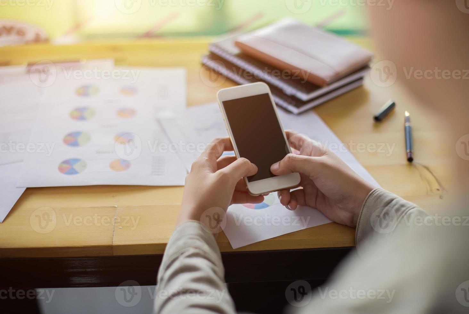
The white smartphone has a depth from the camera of 0.649 m.
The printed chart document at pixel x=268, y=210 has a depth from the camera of 0.625 m.
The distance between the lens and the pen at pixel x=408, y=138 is 0.715 m.
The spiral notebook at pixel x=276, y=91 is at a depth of 0.792 m.
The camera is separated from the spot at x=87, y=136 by 0.700 m.
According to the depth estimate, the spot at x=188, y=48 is 0.893 m from the camera.
